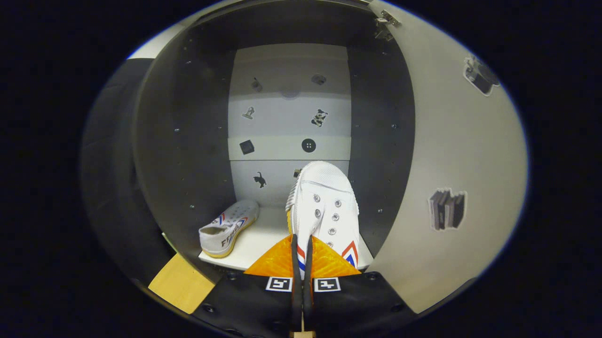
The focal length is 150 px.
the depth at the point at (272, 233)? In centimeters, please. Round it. ~44 cm
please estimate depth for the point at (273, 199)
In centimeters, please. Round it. ~63 cm
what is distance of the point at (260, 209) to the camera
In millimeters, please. ~581 mm
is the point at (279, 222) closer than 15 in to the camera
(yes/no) no
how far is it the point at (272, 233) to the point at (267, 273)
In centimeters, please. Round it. ~40 cm
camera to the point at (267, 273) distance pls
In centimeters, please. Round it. ~7 cm
